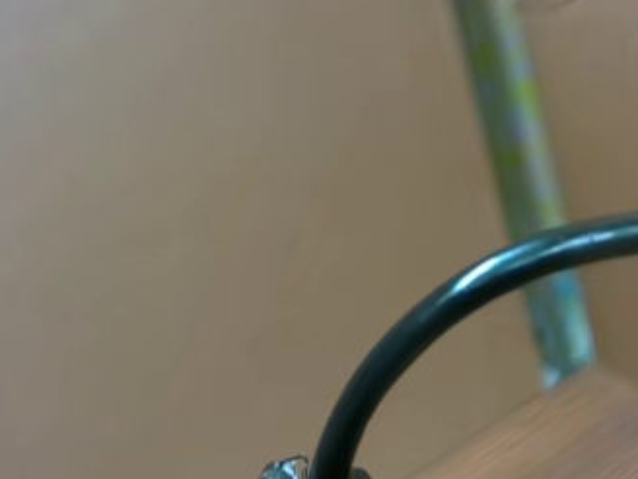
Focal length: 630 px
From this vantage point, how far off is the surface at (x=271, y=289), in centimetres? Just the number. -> 60.6
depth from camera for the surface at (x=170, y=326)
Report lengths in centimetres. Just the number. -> 57.6
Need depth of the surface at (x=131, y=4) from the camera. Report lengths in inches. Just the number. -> 20.3
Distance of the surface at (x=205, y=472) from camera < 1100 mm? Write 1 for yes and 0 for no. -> 1
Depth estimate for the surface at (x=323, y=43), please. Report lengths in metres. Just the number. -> 0.580
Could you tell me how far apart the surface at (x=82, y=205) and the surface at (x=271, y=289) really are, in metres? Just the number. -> 0.185
